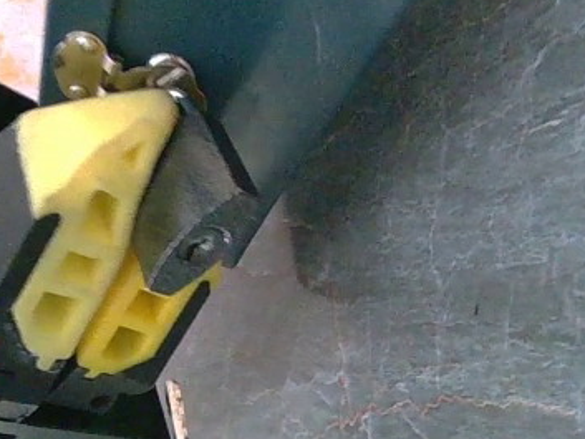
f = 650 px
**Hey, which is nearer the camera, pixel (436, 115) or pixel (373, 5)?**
pixel (373, 5)

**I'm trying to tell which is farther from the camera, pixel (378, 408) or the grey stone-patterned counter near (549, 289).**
pixel (378, 408)

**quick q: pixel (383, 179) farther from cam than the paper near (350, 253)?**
Not found.

